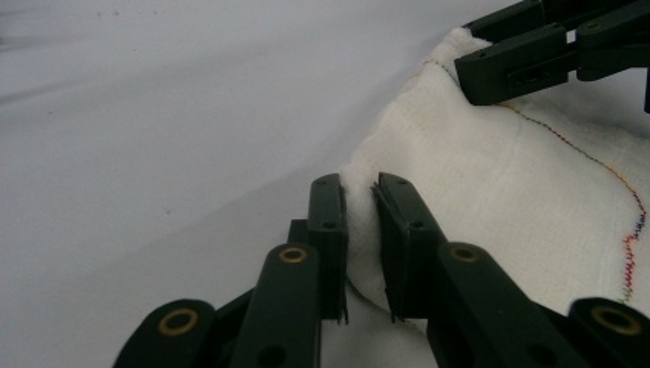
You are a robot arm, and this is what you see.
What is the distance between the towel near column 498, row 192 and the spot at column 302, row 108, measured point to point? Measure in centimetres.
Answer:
Roughly 8.0 cm in a straight line.
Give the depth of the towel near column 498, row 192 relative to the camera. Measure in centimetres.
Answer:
Roughly 11.0 cm from the viewpoint.
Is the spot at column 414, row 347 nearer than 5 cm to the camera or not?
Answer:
No
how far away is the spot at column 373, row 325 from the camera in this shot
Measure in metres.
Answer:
About 0.101 m.
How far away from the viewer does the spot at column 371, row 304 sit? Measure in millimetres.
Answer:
About 95 mm.
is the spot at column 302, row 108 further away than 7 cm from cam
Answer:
Yes
